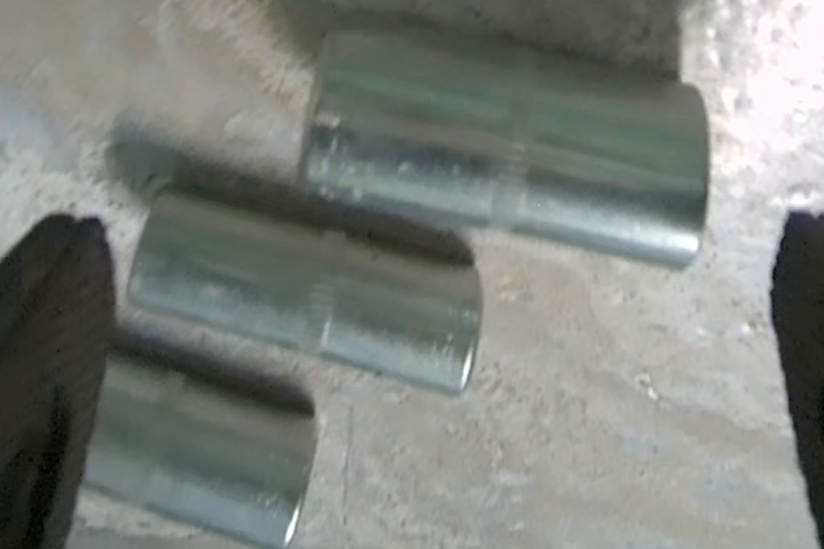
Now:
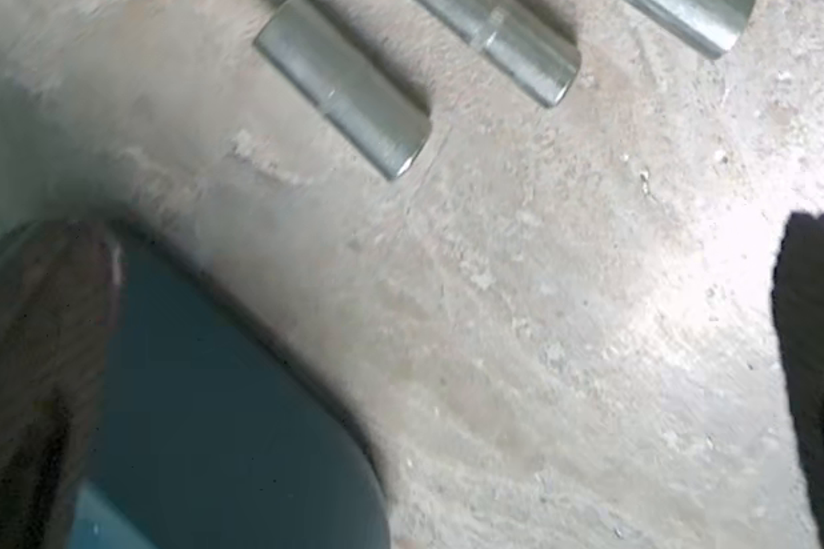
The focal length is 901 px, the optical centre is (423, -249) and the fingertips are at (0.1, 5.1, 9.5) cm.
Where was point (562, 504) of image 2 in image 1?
out of view
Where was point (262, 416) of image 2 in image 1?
out of view
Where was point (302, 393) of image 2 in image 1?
out of view
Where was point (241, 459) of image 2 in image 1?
out of view
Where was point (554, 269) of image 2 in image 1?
[571, 523]
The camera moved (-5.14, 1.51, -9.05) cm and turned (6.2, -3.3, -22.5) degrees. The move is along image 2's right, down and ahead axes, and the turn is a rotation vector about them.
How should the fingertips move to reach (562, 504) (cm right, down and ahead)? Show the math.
Match in image 1: out of view, so can't triangulate
Estimated depth ≈ 24.1 cm
Right of the camera ≈ 3.7 cm
Down from the camera ≈ 18.8 cm
Offset = (right, down, depth) − fingertips = (3.7, 18.8, 24.1) − (0.1, 5.1, 9.5) = (3.6, 13.7, 14.6) cm
Between the fingers? no
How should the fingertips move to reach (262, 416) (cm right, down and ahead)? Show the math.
Match in image 1: out of view, so can't triangulate
Estimated depth ≈ 23.0 cm
Right of the camera ≈ -4.2 cm
Down from the camera ≈ 15.9 cm
Offset = (right, down, depth) − fingertips = (-4.2, 15.9, 23.0) − (0.1, 5.1, 9.5) = (-4.3, 10.8, 13.5) cm
Between the fingers? no
